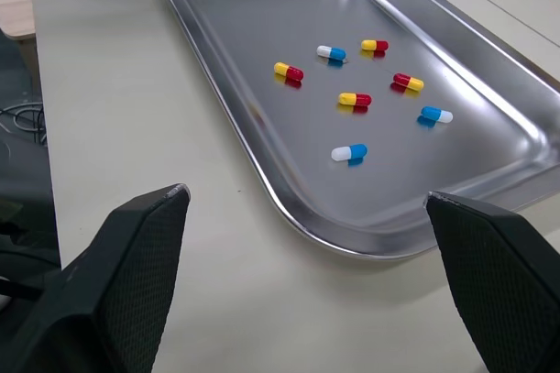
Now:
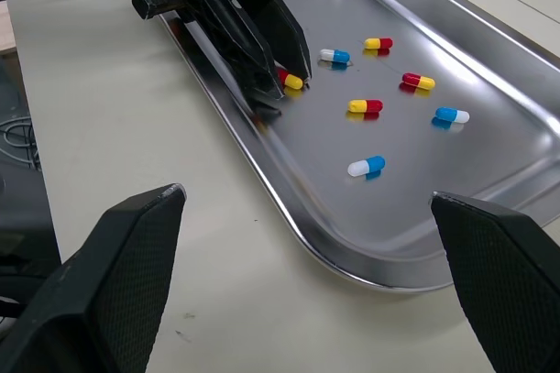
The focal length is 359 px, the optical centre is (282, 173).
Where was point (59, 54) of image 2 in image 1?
[73, 31]
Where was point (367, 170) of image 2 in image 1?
[350, 156]
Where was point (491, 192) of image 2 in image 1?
[466, 186]
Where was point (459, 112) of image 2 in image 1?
[443, 112]
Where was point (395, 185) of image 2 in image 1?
[375, 172]
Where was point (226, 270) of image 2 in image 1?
[208, 233]
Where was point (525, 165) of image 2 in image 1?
[501, 165]
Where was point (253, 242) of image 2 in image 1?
[236, 210]
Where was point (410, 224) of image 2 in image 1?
[385, 207]
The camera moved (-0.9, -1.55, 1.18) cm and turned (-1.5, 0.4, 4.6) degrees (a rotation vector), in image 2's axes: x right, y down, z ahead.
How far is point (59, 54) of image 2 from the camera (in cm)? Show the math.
Same point in image 1: (73, 31)
Lens distortion: small
Without the rotation = (73, 31) rotated by (1.5, -0.4, -4.6) degrees = (56, 37)
Parallax in y = 37 - 54 = -17 px
Pixels from centre = 37 - 173 = -136 px
Depth = (focal length · move down - pixels from centre · move ahead) / parallax = (359 · (-1.55) - (-136) · 1.18) / (-17) = (-556.45 - (-160.48)) / (-17) = -395.97 / (-17) = 23.3 cm
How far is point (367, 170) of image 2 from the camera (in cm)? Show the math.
Same point in image 1: (350, 156)
Lens distortion: small
Without the rotation = (350, 156) rotated by (1.5, -0.4, -4.6) degrees = (346, 141)
Parallax in y = 141 - 170 = -29 px
Pixels from centre = 141 - 173 = -32 px
Depth = (focal length · move down - pixels from centre · move ahead) / parallax = (359 · (-1.55) - (-32) · 1.18) / (-29) = (-556.45 - (-37.76)) / (-29) = -518.69 / (-29) = 17.9 cm
